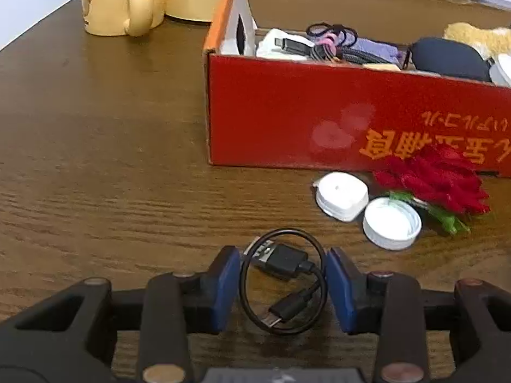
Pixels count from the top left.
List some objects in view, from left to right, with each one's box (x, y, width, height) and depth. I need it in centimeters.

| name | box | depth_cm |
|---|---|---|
| black USB connector | [251, 240, 57, 41] | 16.6 |
| black USB connector | [262, 285, 56, 43] | 15.6 |
| black USB connector | [274, 38, 38, 19] | 33.3 |
| white round cap | [315, 172, 54, 50] | 21.3 |
| white round cap | [363, 197, 59, 53] | 20.0 |
| red rose | [374, 145, 116, 69] | 20.0 |

